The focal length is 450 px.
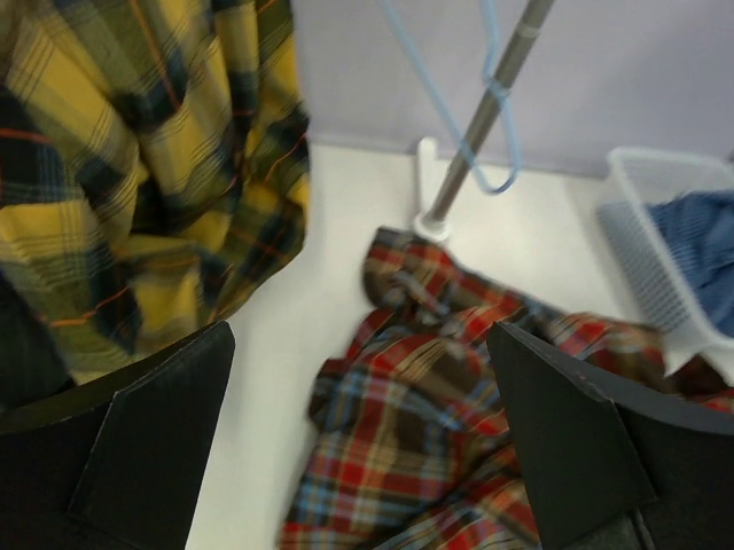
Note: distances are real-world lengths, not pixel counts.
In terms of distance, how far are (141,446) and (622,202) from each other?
2.512 feet

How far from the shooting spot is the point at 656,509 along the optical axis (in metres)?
0.07

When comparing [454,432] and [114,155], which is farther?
[454,432]

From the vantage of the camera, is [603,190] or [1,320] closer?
[1,320]

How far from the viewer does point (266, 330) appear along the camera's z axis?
528mm

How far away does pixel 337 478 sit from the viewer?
0.42m

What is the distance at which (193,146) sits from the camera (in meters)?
0.34

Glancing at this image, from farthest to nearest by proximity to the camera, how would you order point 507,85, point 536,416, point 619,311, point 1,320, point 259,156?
point 619,311 → point 259,156 → point 507,85 → point 1,320 → point 536,416

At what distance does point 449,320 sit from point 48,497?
47.0 cm

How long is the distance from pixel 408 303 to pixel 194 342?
443 millimetres

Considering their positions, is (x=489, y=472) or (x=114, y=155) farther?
(x=489, y=472)

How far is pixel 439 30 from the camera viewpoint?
1.953 feet

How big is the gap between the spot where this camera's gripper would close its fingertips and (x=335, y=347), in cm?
39.3

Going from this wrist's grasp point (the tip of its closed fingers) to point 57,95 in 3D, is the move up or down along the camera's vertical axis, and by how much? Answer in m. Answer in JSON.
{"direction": "up", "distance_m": 0.110}

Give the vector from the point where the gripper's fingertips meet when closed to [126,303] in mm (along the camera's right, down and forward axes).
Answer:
(-150, -4, 130)

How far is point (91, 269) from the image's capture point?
234 mm

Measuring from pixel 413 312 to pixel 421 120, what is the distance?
0.34 m

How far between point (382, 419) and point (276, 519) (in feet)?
0.45

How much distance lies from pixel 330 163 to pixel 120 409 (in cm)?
65.4

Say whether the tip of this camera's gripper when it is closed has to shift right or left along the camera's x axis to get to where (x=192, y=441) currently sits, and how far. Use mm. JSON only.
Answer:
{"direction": "left", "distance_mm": 44}

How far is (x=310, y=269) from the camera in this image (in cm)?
58.8

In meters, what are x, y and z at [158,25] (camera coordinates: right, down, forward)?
(-0.133, -0.161, 0.280)

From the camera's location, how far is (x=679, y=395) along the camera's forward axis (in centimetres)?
50.3

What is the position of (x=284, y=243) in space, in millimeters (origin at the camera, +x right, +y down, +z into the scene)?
(-88, -37, 469)

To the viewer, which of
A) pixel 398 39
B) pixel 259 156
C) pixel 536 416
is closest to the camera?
pixel 536 416

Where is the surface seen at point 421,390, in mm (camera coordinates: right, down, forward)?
(53, 111, 449)

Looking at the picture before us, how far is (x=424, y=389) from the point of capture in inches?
17.53
